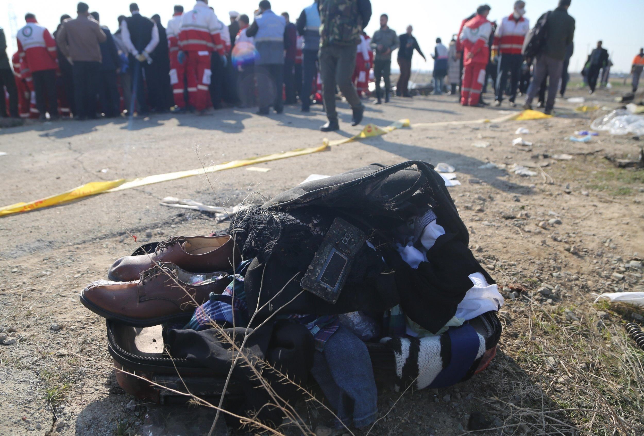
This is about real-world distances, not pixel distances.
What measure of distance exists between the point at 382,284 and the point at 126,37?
8.32 m

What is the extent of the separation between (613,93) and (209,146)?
1889cm

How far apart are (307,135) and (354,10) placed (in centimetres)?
177

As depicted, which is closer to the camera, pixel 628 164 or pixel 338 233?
pixel 338 233

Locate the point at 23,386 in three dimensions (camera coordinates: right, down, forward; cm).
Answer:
(-110, 62, 145)

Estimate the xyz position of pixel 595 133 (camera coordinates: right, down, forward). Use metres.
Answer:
(4.21, -1.30, 6.06)

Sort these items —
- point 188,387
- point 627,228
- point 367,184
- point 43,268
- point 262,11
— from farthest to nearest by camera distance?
point 262,11 → point 627,228 → point 43,268 → point 367,184 → point 188,387

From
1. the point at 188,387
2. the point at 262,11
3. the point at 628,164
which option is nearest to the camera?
the point at 188,387

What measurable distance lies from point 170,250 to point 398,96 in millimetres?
12399

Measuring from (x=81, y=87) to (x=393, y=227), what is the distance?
8.14 meters

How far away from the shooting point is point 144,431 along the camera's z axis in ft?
4.28

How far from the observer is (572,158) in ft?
14.8

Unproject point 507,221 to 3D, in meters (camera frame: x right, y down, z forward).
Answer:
(1.36, 0.03, 2.88)

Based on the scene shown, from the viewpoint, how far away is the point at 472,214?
2.98 meters

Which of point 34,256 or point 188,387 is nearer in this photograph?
point 188,387

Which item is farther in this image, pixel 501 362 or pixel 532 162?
pixel 532 162

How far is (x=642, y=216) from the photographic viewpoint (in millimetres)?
2992

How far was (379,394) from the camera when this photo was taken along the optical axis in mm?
1467

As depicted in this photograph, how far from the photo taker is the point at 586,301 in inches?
80.2

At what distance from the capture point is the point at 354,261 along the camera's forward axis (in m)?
1.48

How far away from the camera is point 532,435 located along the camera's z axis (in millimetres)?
1320

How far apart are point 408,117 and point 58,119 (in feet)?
23.7

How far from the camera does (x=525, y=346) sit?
1716mm
